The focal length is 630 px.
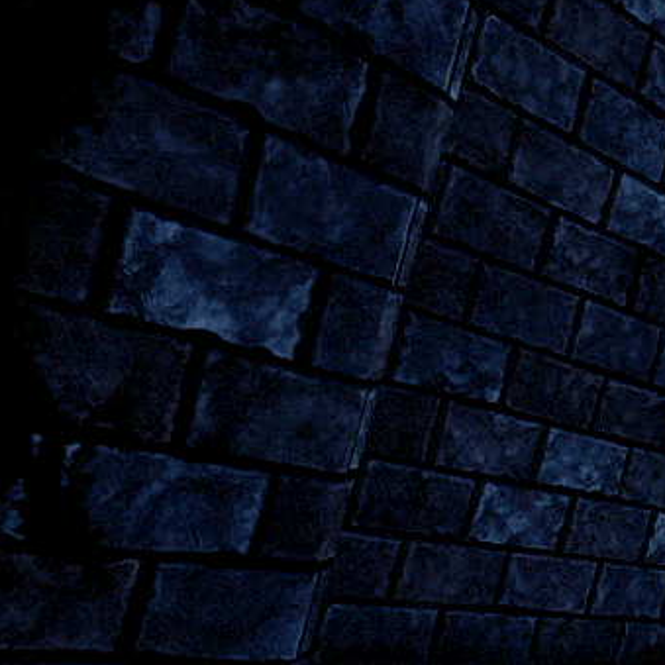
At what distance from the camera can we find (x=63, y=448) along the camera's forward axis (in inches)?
37.6

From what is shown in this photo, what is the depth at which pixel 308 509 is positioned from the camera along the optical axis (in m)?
1.16

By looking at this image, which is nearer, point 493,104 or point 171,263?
point 171,263

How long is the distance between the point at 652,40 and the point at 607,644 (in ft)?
6.02

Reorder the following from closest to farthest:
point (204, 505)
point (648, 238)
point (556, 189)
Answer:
point (204, 505), point (556, 189), point (648, 238)

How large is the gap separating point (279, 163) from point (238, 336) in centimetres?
30

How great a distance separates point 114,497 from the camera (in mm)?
994

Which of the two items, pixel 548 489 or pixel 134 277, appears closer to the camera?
pixel 134 277

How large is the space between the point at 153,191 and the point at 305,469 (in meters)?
0.55

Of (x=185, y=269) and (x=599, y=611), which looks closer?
(x=185, y=269)

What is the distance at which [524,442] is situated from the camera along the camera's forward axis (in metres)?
1.77

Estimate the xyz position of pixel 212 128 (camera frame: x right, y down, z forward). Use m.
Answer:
(-0.19, -0.32, 1.02)

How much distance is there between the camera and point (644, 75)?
1.84 m

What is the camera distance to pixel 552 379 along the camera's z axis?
1.79m

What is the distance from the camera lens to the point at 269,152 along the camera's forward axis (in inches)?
41.9

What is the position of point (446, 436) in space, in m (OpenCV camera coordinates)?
(0.30, 0.28, 1.65)

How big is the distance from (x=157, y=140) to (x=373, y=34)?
43cm

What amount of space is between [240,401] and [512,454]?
974 mm

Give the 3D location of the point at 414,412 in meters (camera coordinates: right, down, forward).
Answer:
(0.21, 0.21, 1.59)

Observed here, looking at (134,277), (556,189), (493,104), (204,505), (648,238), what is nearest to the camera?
(134,277)

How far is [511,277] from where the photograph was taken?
1.69 metres

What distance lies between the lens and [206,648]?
109cm

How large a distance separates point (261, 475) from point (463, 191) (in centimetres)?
90
